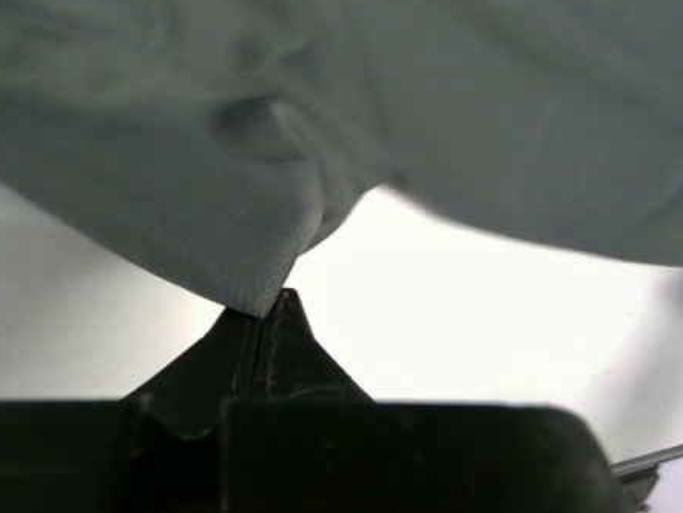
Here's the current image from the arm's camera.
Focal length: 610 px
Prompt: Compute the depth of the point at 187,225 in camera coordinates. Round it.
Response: 19 centimetres.

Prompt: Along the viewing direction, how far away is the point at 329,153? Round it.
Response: 23 centimetres.

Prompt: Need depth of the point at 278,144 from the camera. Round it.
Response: 21 centimetres.

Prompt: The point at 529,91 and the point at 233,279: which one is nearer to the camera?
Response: The point at 233,279.

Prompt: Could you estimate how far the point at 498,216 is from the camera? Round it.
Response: 31 centimetres.

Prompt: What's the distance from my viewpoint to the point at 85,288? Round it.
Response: 20 centimetres.

